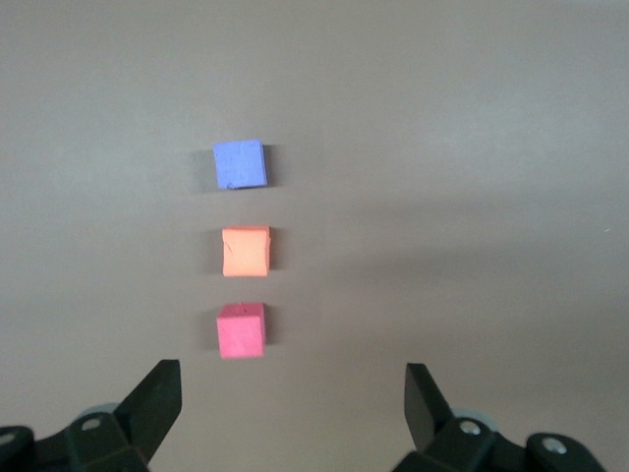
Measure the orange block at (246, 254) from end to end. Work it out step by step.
Physical size ≈ 6.7 cm
Opposite edges: (246, 226), (246, 275)
Apparent size = 275 - 226 = 49 px
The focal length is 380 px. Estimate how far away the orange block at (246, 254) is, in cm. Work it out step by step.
Distance from the camera = focal length * physical size / apparent size = 380 * 6.7 / 49 = 52.0 cm
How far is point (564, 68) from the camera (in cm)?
56.9
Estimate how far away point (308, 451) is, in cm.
63.1
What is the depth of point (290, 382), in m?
0.611
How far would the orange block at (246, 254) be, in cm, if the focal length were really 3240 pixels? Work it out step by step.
Distance from the camera = focal length * physical size / apparent size = 3240 * 6.7 / 49 = 443.0 cm
